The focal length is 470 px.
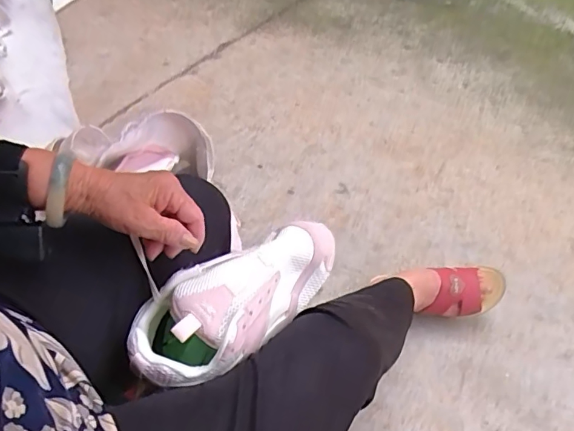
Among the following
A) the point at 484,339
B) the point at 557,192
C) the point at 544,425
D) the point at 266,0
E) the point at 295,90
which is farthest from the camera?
the point at 266,0

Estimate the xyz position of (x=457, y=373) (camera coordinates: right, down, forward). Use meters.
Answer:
(0.288, 0.268, 0.798)

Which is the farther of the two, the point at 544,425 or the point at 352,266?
the point at 352,266

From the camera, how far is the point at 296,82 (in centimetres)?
120.2

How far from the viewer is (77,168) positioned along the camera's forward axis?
39.4cm

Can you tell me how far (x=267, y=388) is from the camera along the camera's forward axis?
1.311ft

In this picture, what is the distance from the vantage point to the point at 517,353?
82.6 centimetres

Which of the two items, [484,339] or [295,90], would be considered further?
[295,90]

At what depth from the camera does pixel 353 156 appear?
42.03 inches

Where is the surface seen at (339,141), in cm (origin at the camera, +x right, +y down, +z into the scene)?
(12.2, -17.2, 110.2)

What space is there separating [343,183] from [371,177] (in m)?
0.062

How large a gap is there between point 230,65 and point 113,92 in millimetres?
310

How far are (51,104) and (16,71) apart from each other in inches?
5.56

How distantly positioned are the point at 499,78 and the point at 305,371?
46.08 inches

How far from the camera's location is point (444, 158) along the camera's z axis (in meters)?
1.088

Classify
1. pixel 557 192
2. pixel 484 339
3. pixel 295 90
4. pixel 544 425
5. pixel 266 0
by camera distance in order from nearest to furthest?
pixel 544 425 < pixel 484 339 < pixel 557 192 < pixel 295 90 < pixel 266 0

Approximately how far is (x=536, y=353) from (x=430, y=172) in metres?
0.430

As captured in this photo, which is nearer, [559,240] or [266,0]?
[559,240]

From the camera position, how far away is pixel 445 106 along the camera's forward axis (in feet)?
3.986

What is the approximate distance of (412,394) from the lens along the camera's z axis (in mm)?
769

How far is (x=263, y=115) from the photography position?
1.134 metres

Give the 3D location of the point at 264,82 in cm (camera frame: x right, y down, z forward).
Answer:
(-5.8, -33.7, 119.6)

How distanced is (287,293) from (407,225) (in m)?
0.531
